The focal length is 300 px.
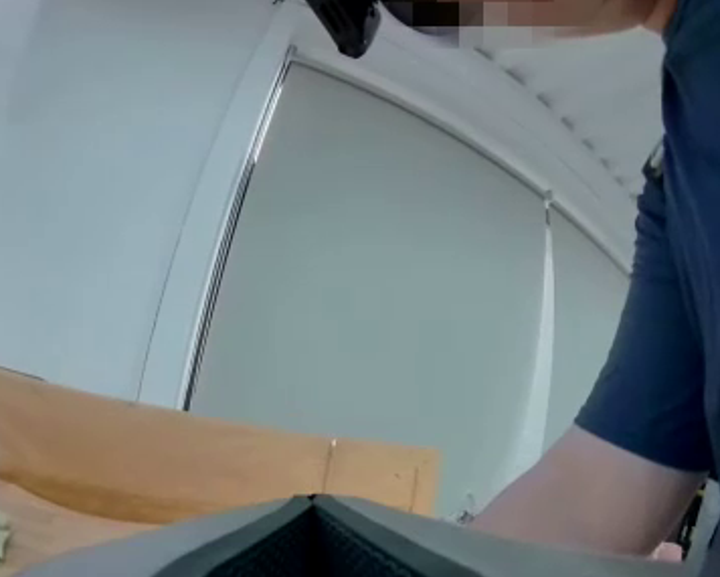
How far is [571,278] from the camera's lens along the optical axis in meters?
1.922

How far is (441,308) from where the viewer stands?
134.7cm

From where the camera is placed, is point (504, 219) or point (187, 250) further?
point (504, 219)

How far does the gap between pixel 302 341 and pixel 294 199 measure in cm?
54.3

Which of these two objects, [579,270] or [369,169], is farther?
[579,270]

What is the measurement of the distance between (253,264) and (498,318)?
118.9 cm

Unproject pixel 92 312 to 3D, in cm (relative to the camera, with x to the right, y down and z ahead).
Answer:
(-69.2, 3.4, 62.2)

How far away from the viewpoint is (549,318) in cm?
170.8

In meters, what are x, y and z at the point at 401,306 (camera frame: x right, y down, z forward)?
(0.170, 0.072, 1.255)

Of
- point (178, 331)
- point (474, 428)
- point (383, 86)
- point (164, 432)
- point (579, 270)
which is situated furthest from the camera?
point (579, 270)

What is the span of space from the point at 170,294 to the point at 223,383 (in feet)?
1.151

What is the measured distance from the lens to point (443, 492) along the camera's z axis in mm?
1158

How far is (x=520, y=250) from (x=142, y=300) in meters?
1.818

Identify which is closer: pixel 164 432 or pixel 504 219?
pixel 164 432

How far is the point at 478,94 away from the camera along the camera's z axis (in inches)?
61.66

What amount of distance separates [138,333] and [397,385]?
0.927 meters

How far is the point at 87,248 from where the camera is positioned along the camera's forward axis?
65.6 centimetres

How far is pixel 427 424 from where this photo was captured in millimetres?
1192

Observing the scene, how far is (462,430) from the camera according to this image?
4.151ft

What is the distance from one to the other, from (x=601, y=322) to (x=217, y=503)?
265.4 centimetres

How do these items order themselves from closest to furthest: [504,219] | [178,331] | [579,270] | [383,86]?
1. [178,331]
2. [383,86]
3. [504,219]
4. [579,270]

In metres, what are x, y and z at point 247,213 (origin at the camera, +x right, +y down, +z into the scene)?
(-0.396, -0.280, 1.063)

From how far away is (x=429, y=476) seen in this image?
90.1 centimetres
